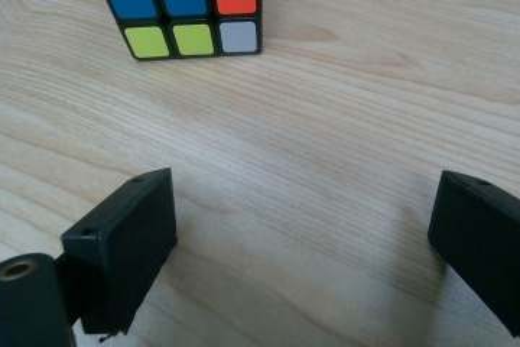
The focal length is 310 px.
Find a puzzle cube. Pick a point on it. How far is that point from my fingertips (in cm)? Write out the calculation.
Where the fingertips would meet: pixel (295, 197), depth ≈ 11.2 cm
Puzzle cube: pixel (172, 29), depth ≈ 12.2 cm
Forward = object depth − fingertip depth = 12.2 − 11.2 = 1.0 cm
Right of the fingertips ≈ -4.7 cm
Down from the fingertips ≈ -6.5 cm
Distance = √(forward² + right² + down²) = √(1.0² + (-4.7)² + (-6.5)²) = 8.1 cm
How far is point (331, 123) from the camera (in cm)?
12.0
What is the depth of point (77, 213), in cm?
10.4
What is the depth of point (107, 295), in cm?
6.1
